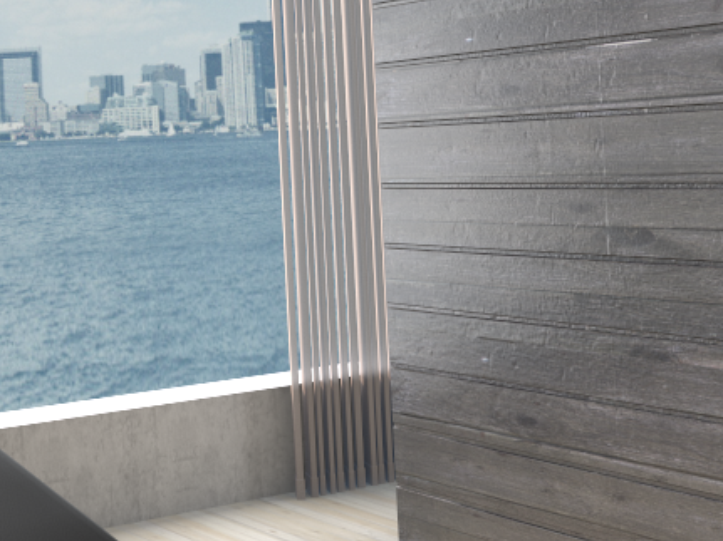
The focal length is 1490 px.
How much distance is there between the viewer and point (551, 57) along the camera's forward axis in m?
2.71

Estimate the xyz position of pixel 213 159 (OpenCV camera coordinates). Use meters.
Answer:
(-3.20, -2.39, 32.10)

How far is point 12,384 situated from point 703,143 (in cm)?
3082

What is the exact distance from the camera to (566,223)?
272 cm

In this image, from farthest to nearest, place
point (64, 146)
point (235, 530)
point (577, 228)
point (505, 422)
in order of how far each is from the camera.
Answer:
point (64, 146)
point (235, 530)
point (505, 422)
point (577, 228)

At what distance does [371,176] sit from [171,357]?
1142 inches

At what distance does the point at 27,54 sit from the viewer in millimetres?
31474

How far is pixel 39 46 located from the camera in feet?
103

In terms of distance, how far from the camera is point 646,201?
8.40 ft

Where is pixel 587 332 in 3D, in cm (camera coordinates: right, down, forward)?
(40, 11, 270)

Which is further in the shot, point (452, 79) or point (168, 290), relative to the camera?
point (168, 290)

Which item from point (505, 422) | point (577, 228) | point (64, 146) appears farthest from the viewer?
point (64, 146)

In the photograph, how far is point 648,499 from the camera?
263cm

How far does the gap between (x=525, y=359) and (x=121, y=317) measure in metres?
29.8

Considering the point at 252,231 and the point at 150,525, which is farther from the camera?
the point at 252,231

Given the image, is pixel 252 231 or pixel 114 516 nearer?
pixel 114 516

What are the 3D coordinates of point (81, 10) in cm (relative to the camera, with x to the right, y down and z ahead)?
(-604, -561, 3150)

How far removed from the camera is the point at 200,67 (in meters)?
31.9

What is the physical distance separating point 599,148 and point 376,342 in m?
1.23

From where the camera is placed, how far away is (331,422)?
3.66m

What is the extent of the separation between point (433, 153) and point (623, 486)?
752mm

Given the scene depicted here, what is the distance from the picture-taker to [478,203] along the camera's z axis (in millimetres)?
2904

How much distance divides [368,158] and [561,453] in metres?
1.14
